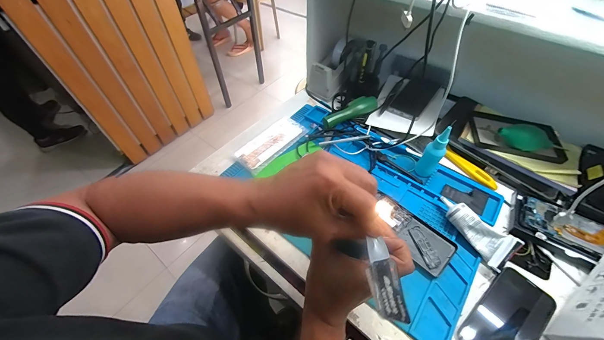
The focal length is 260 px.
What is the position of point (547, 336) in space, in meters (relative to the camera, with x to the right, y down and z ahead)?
(0.345, 0.234, 0.361)

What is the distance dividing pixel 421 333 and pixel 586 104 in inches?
23.31

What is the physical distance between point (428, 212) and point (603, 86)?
1.462 ft

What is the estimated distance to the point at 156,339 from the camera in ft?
1.016

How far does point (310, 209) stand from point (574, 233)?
1.663 feet

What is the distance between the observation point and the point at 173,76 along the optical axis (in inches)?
59.56

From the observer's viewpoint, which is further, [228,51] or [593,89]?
[228,51]

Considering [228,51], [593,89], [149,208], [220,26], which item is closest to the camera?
[149,208]

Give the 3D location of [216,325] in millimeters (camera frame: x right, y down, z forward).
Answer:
(-182, 330, 546)

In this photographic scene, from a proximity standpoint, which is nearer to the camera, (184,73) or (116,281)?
(116,281)

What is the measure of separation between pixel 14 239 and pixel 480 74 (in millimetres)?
857

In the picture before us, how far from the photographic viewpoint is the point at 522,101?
608mm

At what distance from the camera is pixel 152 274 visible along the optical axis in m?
1.171

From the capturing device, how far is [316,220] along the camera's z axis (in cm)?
24.4

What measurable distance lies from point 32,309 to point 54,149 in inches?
89.91

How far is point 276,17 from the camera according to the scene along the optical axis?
7.960ft

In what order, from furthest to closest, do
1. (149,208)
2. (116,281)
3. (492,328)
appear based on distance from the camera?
(116,281), (492,328), (149,208)

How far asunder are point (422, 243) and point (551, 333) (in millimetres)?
192

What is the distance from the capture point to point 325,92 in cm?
68.1

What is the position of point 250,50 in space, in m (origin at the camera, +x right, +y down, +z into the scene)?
(-0.480, -1.111, 2.392)

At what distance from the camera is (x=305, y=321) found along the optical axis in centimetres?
32.0

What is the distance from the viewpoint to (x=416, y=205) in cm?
49.3

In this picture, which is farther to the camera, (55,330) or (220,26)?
(220,26)
